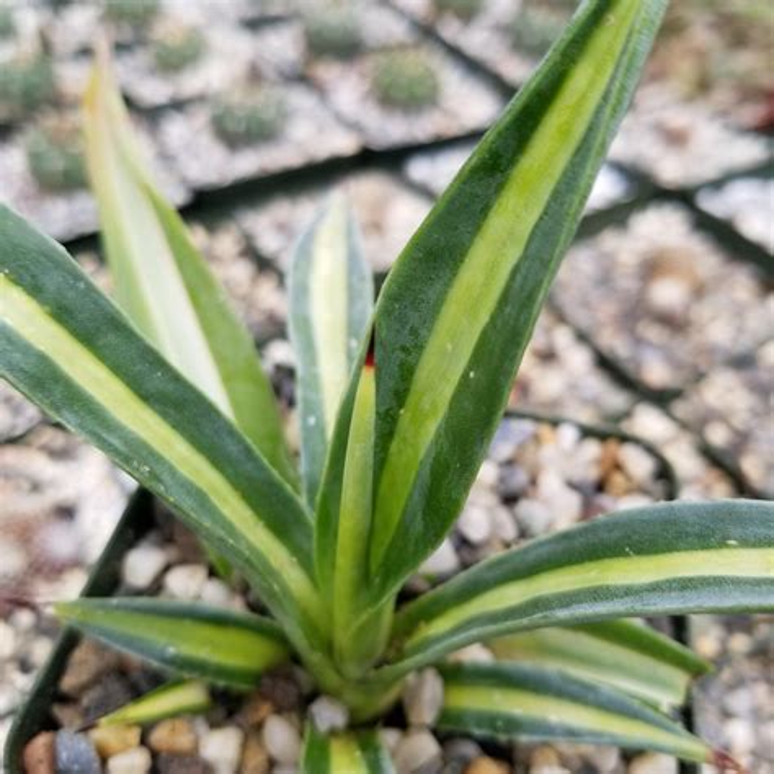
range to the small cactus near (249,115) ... 380 mm
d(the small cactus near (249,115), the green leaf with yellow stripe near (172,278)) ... 156 mm
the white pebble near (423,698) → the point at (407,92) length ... 218 mm
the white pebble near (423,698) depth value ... 226 mm
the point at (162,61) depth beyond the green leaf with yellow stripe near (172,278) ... 171 mm
